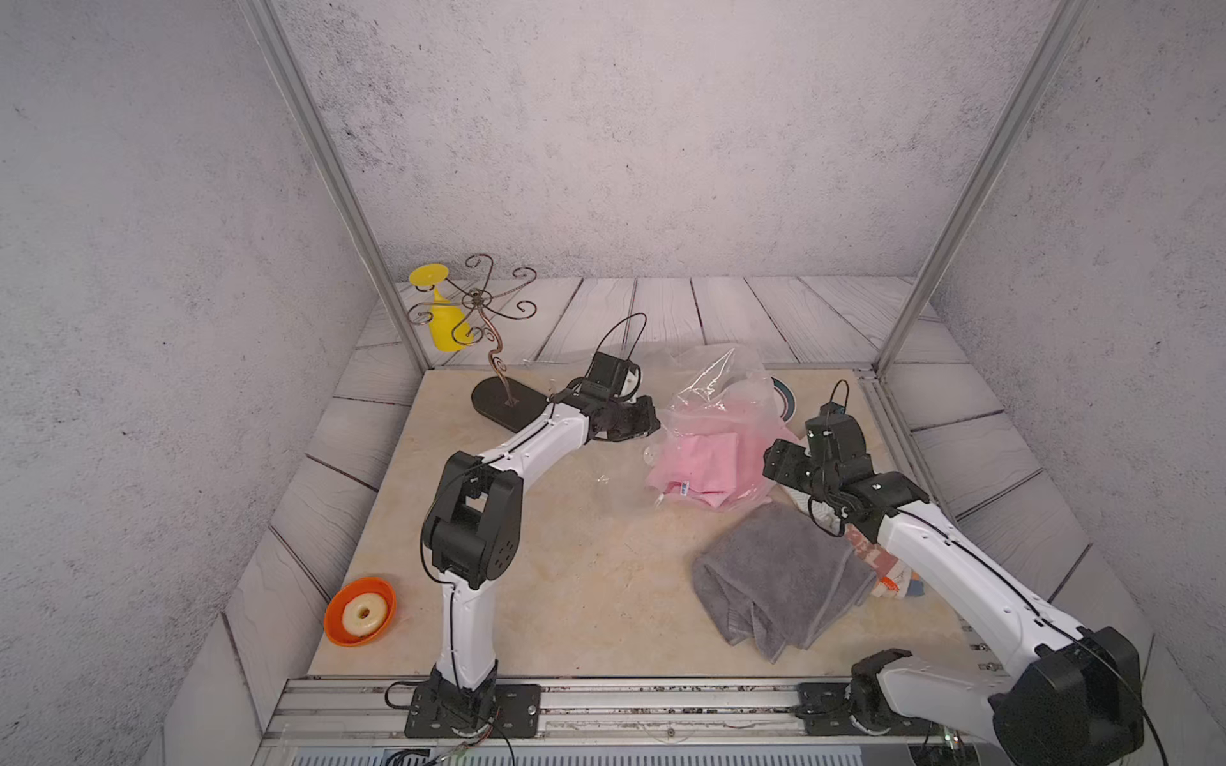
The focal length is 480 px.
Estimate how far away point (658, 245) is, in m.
1.025
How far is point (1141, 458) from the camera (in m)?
0.638
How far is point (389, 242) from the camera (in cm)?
101.3
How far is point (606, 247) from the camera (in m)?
1.031
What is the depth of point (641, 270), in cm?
106.8
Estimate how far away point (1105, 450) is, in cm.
68.8
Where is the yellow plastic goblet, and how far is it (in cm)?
(447, 322), 98.1 cm
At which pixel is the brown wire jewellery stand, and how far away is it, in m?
(478, 298), 0.920 m
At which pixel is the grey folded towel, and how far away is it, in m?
(777, 580), 0.834 m
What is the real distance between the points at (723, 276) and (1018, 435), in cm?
62.7
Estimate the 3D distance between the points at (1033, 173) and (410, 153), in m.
1.077
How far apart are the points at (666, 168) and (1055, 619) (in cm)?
84.9
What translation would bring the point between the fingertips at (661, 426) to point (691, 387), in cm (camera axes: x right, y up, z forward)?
6.4, 7.7, 3.9
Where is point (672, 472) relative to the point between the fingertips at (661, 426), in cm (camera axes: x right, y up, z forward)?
2.9, -10.1, 6.6
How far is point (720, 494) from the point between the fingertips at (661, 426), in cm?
17.1
